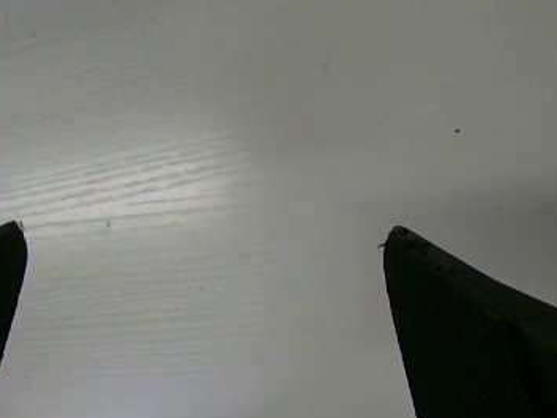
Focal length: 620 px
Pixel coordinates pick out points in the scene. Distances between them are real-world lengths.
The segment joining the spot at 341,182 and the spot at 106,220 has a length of 13.6 centimetres.
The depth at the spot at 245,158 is 33.8 centimetres.
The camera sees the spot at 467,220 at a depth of 31.9 centimetres.
